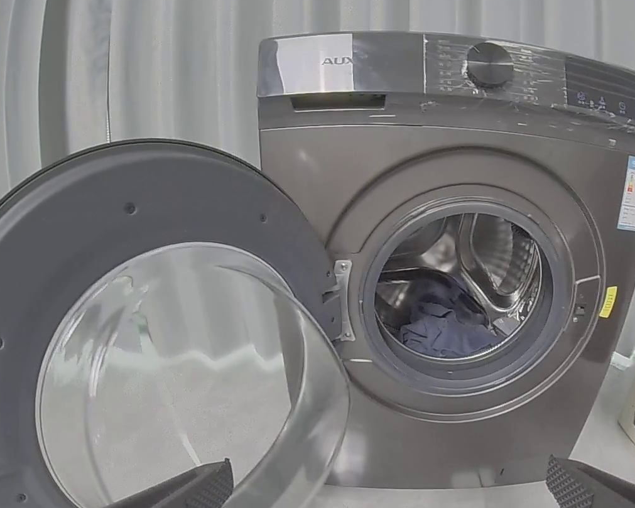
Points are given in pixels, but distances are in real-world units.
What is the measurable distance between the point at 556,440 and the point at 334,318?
0.525 meters

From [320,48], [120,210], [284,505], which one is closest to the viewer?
[120,210]

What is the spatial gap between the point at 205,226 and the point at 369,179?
0.226m

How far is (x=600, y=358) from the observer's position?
405 mm

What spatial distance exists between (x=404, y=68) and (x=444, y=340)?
1.612 feet

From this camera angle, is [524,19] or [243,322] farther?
[524,19]

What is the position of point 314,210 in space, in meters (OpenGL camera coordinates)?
(-0.005, 0.059, -0.449)

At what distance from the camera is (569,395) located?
43.5 cm

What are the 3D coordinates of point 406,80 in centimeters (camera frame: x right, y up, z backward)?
(10.0, 21.6, -36.8)

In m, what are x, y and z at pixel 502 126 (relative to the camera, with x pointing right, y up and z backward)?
(0.224, 0.169, -0.360)

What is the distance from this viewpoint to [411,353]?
0.560 metres

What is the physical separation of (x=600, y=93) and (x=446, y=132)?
0.224m

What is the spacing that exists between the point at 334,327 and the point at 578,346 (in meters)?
0.408

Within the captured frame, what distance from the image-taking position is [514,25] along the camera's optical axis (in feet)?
2.285

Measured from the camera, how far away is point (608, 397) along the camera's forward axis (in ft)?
2.335

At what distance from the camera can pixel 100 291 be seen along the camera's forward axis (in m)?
0.218

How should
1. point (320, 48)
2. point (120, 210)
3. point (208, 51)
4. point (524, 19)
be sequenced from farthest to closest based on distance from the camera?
point (208, 51), point (524, 19), point (320, 48), point (120, 210)

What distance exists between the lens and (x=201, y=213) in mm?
276

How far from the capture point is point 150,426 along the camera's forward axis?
0.256 metres

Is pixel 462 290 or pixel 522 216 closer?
pixel 522 216

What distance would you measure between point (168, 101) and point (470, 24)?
0.884 m

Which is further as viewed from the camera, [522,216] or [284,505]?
[522,216]

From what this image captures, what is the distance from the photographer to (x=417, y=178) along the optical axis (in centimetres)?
41.5
